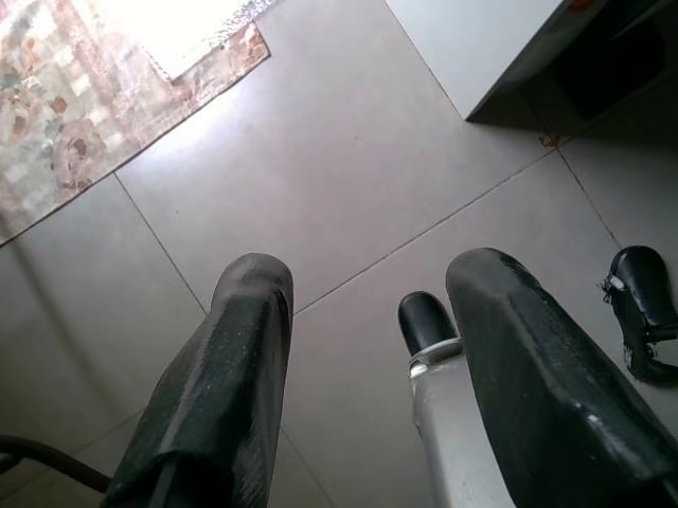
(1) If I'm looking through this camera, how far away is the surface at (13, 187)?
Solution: ~719 millimeters.
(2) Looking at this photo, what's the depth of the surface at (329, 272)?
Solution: ~679 millimeters.
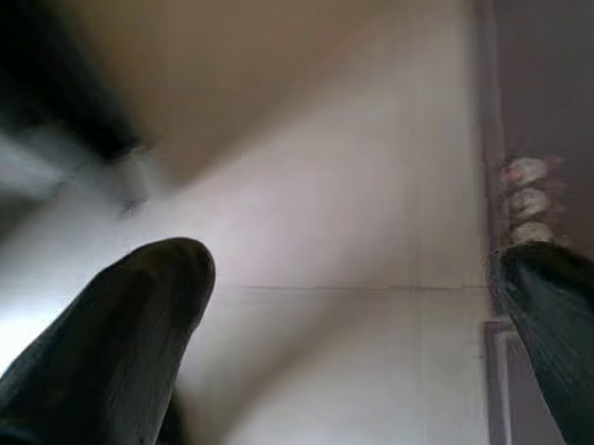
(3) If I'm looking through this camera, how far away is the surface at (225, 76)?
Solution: ~823 millimeters.
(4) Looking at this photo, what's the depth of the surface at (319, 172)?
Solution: ~785 millimeters.
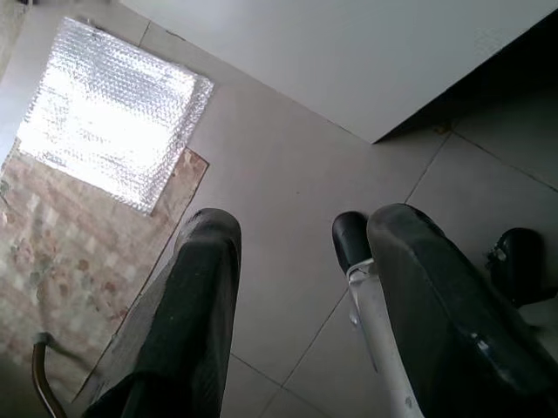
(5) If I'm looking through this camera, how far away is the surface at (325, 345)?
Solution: ~697 millimeters.
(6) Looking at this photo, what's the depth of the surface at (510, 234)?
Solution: ~614 millimeters.
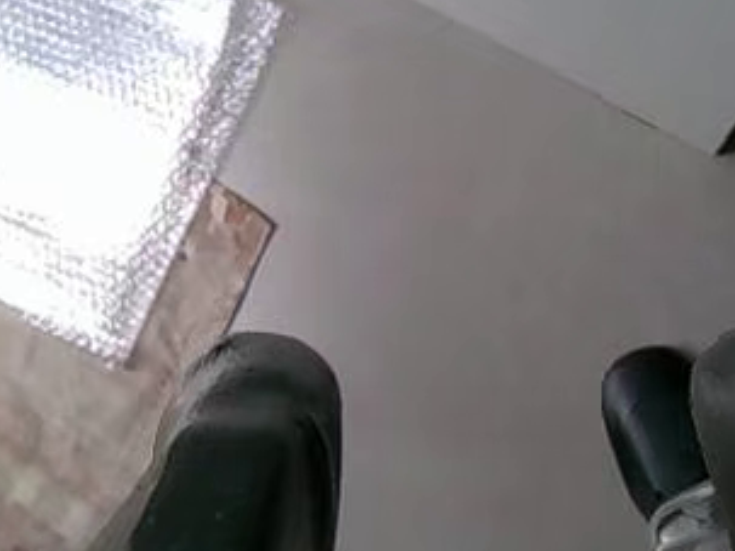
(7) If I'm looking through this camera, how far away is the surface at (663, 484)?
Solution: ~581 millimeters.
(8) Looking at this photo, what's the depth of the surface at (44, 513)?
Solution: ~795 millimeters.
